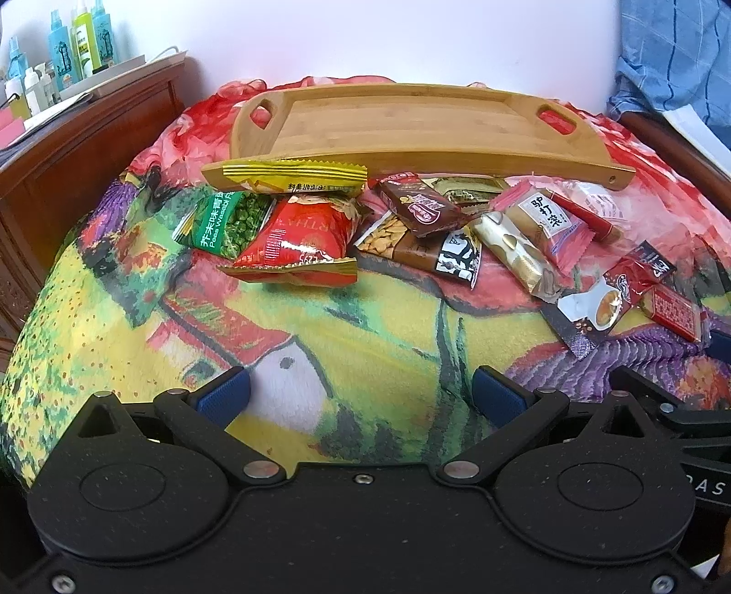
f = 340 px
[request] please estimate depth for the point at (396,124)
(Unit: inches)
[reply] 12.8 in
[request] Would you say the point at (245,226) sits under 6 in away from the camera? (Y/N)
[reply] N
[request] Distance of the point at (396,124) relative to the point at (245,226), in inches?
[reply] 8.3 in
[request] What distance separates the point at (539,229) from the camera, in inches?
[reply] 7.4 in
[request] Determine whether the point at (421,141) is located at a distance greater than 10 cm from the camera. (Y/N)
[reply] Y
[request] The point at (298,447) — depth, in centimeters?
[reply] 13.1 cm
